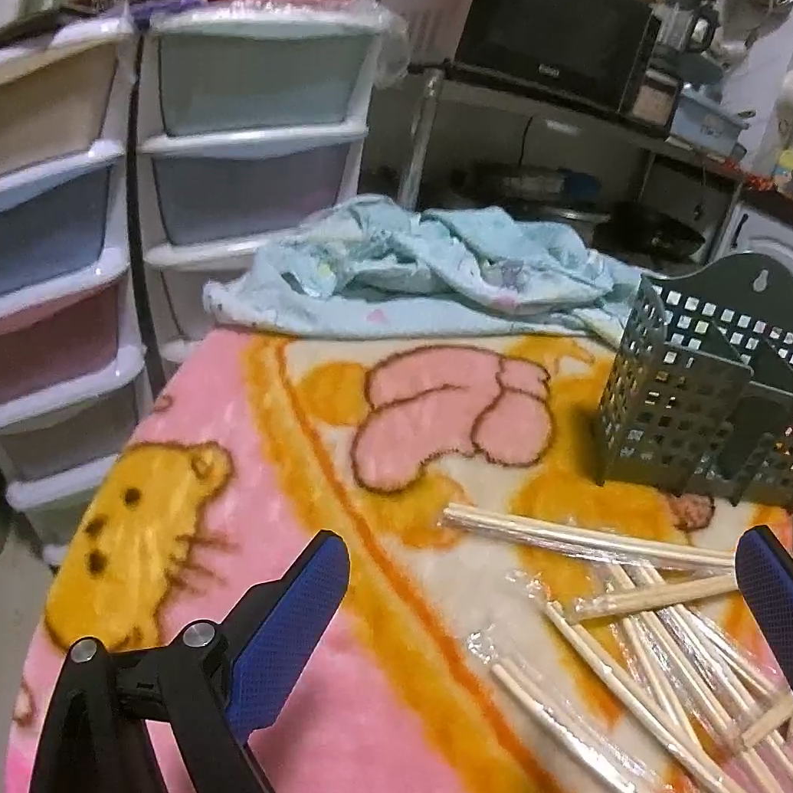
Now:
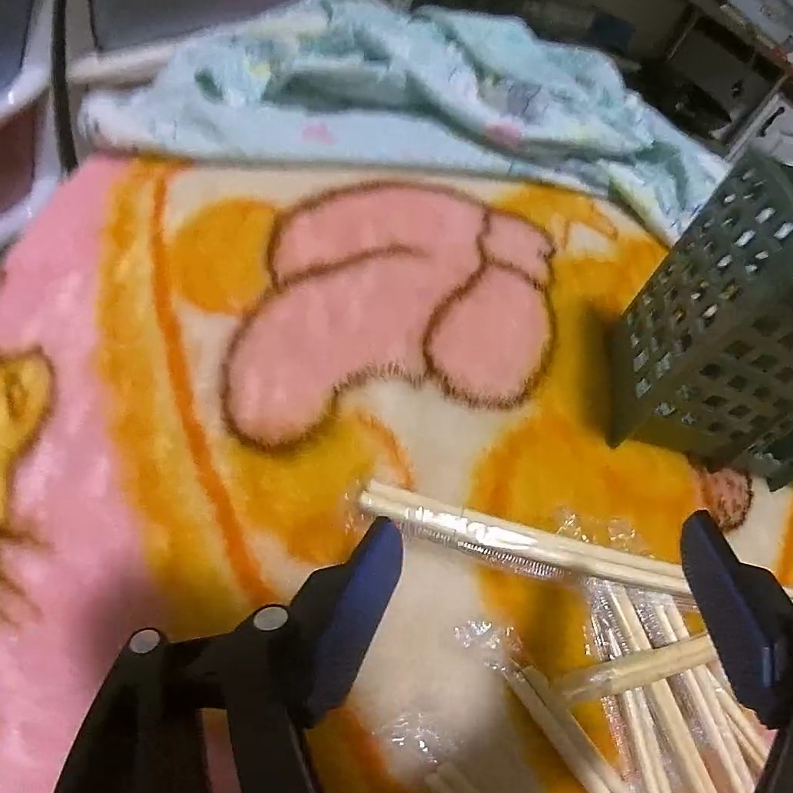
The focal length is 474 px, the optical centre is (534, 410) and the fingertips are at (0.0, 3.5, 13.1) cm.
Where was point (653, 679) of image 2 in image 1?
[642, 609]
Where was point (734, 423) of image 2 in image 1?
[678, 453]
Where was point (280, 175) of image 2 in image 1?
[360, 345]
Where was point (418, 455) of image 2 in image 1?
[476, 493]
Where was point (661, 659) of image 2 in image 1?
[643, 593]
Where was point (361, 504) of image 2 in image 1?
[445, 514]
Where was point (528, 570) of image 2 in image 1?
[548, 544]
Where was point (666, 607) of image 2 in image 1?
[644, 564]
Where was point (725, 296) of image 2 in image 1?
[639, 371]
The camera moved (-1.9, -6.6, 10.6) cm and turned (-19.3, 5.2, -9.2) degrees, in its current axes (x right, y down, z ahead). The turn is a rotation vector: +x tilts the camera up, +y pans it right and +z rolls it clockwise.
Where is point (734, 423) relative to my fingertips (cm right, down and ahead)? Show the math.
Same point in image 1: (678, 453)
Lens distortion: small
Corrected for the turn = (678, 453) rotated by (19.3, -5.2, 9.2) degrees = (638, 312)
Shift in y = 312 − 423 = -111 px
Pixels from centre = 312 − 410 = -98 px
Depth = (focal length × move down − pixels from centre × move ahead) / shift = (474 × (-6.6) − (-98) × 10.6) / (-111) = (-3128.4 − (-1038.8)) / (-111) = -2089.6 / (-111) = 18.8 cm
Right of the camera ≈ 8.5 cm
Down from the camera ≈ 0.6 cm
From the fingertips = (right, down, depth) − fingertips = (8.5, 0.6, 18.8) − (0.0, 3.5, 13.1) = (8.5, -2.9, 5.7) cm
Between the fingers? no
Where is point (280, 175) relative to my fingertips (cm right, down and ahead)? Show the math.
Same point in image 1: (360, 345)
Lens distortion: too large to triangulate
Depth by eye ≈ 19.5 cm
Right of the camera ≈ -13.0 cm
Down from the camera ≈ -12.0 cm
From the fingertips = (right, down, depth) − fingertips = (-13.0, -12.0, 19.5) − (0.0, 3.5, 13.1) = (-13.0, -15.5, 6.4) cm
Between the fingers? no
